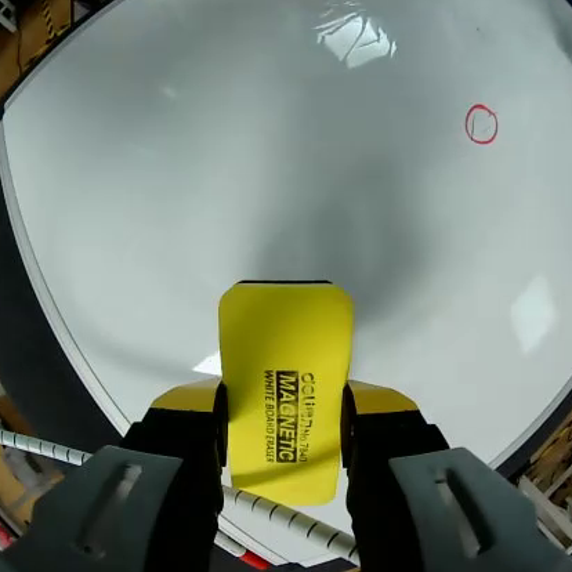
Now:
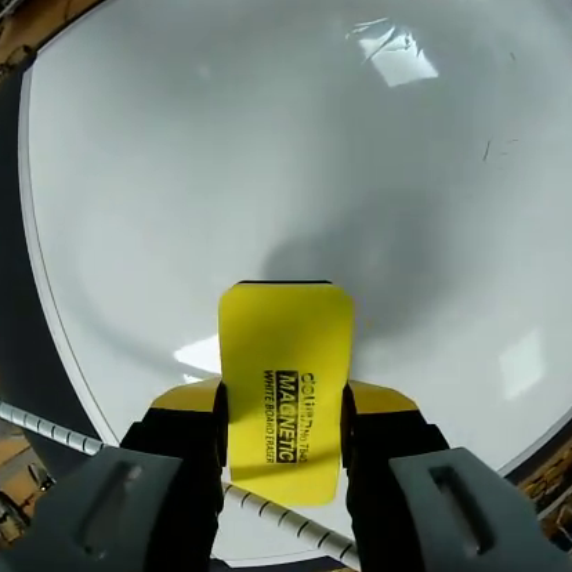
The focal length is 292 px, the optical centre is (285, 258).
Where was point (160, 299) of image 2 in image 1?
[176, 313]
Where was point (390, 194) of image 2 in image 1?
[373, 175]
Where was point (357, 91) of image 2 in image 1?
[326, 84]
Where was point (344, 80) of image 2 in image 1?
[312, 75]
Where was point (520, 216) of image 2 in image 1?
[500, 174]
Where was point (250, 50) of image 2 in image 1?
[217, 60]
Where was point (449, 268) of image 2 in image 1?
[441, 235]
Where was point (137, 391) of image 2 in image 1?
hidden
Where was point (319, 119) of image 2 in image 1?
[295, 116]
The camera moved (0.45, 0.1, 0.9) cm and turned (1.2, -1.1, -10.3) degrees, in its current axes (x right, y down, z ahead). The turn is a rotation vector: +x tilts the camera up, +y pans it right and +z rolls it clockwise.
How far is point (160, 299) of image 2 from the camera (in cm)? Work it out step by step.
Match in image 1: (176, 313)
Lens distortion: too large to triangulate
Depth ≈ 16.3 cm
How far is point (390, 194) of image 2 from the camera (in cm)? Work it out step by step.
Match in image 1: (373, 175)
Lens distortion: too large to triangulate
Depth ≈ 15.9 cm
